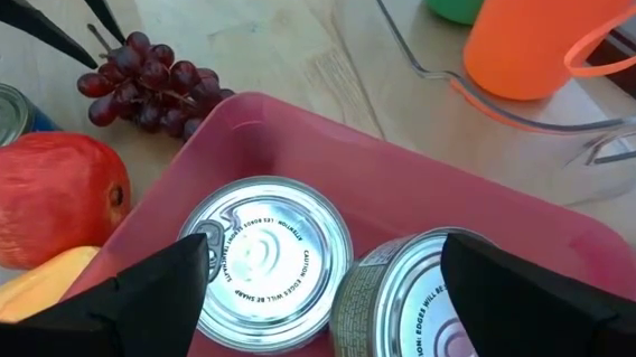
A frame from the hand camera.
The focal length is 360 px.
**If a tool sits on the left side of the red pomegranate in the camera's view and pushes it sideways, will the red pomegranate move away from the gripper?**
No

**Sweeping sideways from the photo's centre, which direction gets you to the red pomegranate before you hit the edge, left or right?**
Left

